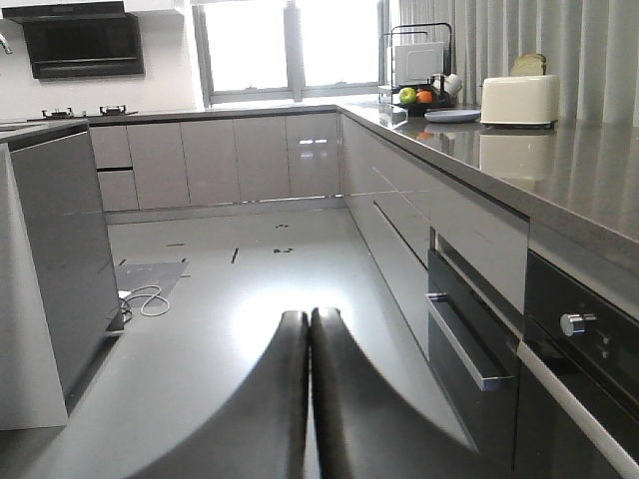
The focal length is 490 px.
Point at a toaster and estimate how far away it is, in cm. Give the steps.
Pixel: (518, 99)
Edge pixels: (481, 99), (557, 99)
Apparent span = 557 - 481 = 76 px
Physical span ≈ 22.6 cm
Distance = focal length × physical span / apparent span = 490 × 22.6 / 76 = 145.7 cm
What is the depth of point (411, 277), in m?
1.80
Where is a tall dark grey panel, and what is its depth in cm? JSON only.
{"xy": [60, 258], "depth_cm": 164.5}
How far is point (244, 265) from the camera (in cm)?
283.3
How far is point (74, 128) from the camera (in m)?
1.85
